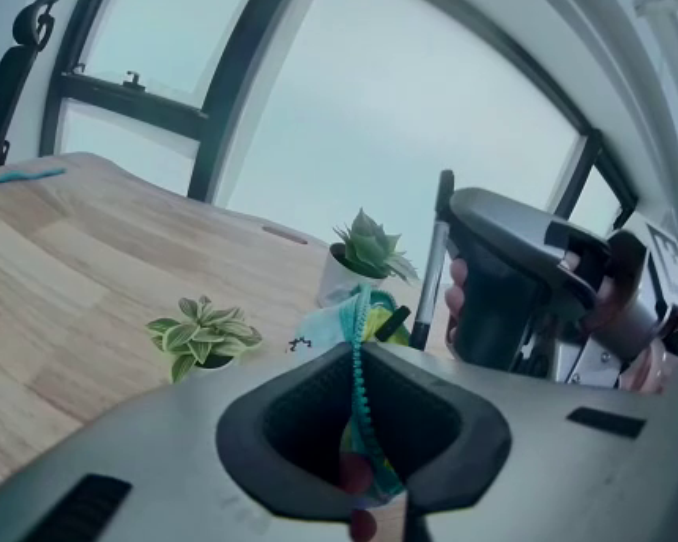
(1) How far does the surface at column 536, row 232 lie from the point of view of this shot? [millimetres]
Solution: 107 mm.
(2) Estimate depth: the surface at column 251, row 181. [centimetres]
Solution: 86.6 cm.
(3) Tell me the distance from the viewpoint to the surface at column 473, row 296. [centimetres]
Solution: 14.5 cm.
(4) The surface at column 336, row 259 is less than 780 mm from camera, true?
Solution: Yep.
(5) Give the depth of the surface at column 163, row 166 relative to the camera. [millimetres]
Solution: 756 mm.
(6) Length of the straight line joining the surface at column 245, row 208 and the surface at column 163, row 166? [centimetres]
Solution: 37.5 cm.
